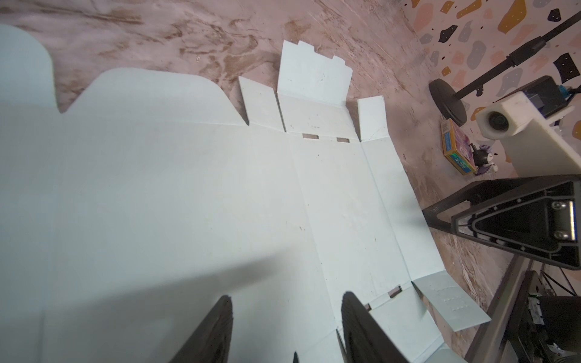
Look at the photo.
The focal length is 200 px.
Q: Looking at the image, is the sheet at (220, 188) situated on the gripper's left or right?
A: The answer is left.
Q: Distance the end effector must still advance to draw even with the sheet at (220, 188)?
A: The sheet at (220, 188) is 6.0 centimetres ahead.
